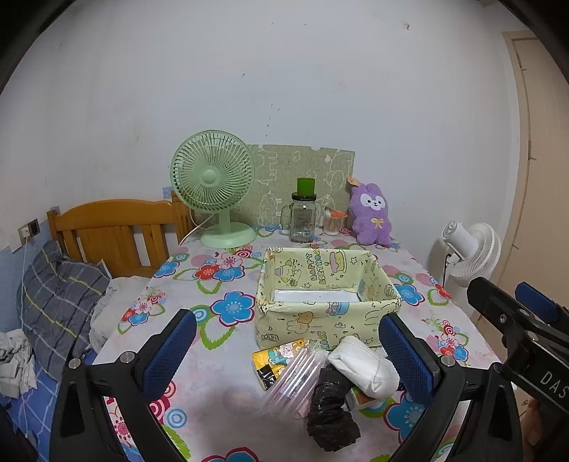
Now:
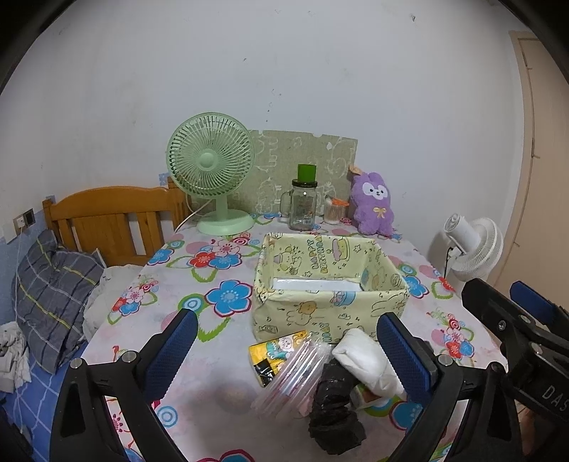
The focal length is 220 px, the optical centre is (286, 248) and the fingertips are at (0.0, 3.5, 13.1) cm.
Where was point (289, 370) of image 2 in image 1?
[289, 374]
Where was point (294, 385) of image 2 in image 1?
[294, 388]
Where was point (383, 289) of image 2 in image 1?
[377, 299]
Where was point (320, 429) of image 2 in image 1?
[318, 427]
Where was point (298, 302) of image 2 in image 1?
[297, 313]
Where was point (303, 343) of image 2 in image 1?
[302, 349]
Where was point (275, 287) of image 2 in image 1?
[276, 299]
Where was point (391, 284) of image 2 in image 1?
[384, 294]
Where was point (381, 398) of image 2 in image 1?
[375, 400]
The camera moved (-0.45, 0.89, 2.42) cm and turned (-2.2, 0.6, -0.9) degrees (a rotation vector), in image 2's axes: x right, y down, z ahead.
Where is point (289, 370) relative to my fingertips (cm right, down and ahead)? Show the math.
In image 1: (289, 374)
Lens distortion: too large to triangulate
Depth by eye ~ 20.9 cm
Right of the camera ~ 0.3 cm
Down from the camera ~ 13.1 cm
From the fingertips = (right, down, depth) - fingertips = (0.3, 13.1, 20.9) - (0.0, 3.5, 13.1) = (0.3, 9.6, 7.8) cm
Between the fingers? no
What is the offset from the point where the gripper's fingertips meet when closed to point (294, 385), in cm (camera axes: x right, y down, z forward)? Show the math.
In image 1: (294, 388)
Lens distortion: too large to triangulate
Depth by eye ~ 19.7 cm
Right of the camera ~ 0.9 cm
Down from the camera ~ 14.3 cm
From the fingertips = (right, down, depth) - fingertips = (0.9, 14.3, 19.7) - (0.0, 3.5, 13.1) = (0.9, 10.8, 6.6) cm
Between the fingers? no
